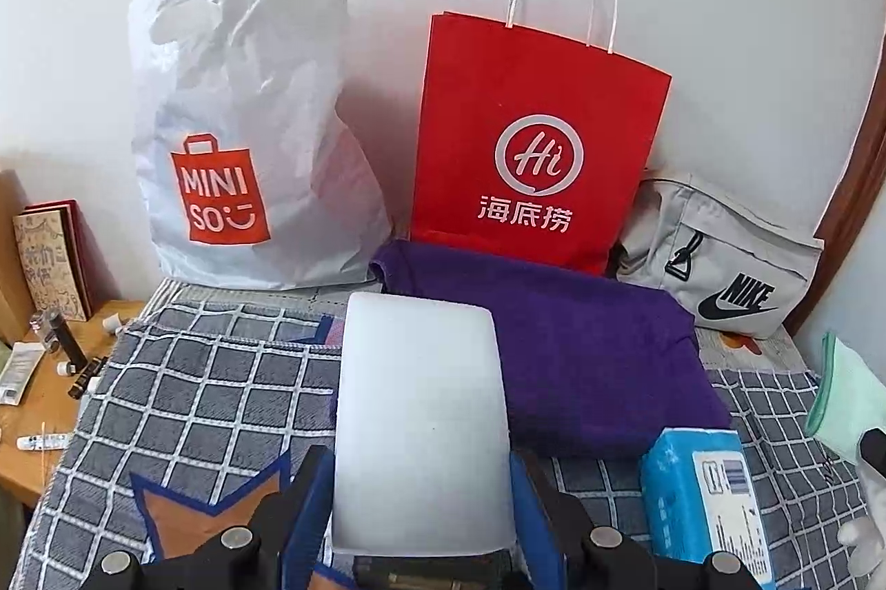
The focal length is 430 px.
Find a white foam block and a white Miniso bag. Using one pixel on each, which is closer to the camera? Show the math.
White foam block: at (421, 421), depth ≈ 11.4 cm
White Miniso bag: at (241, 145), depth ≈ 27.1 cm
Depths: 11.4 < 27.1
Closer to the camera: white foam block
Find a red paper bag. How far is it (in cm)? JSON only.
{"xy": [530, 145], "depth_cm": 35.4}
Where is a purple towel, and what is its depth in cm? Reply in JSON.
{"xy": [572, 353], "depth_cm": 40.2}
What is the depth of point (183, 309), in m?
0.377
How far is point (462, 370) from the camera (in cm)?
12.4
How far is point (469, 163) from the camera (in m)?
0.375
